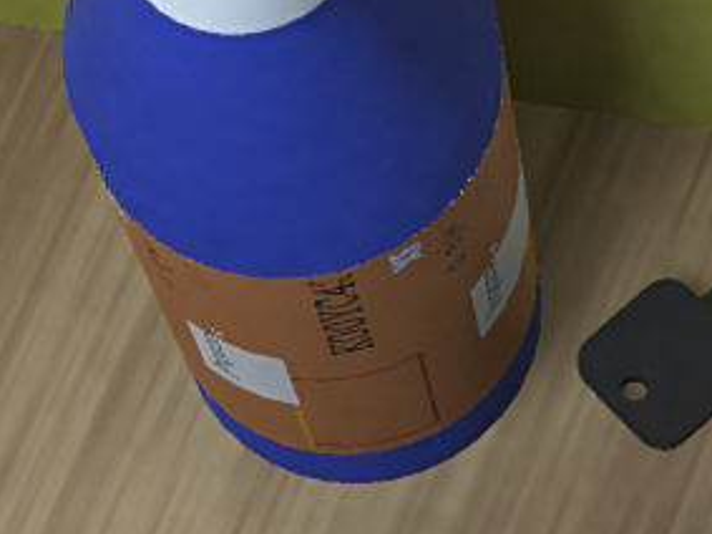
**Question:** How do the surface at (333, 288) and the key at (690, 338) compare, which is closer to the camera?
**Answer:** the surface at (333, 288)

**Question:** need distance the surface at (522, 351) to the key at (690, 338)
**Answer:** around 2.7 cm

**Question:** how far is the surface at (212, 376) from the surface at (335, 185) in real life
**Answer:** around 8.1 cm

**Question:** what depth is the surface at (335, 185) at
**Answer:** around 44.0 cm

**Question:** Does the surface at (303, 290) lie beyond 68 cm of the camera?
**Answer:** no

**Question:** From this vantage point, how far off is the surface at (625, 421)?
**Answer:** around 53.8 cm

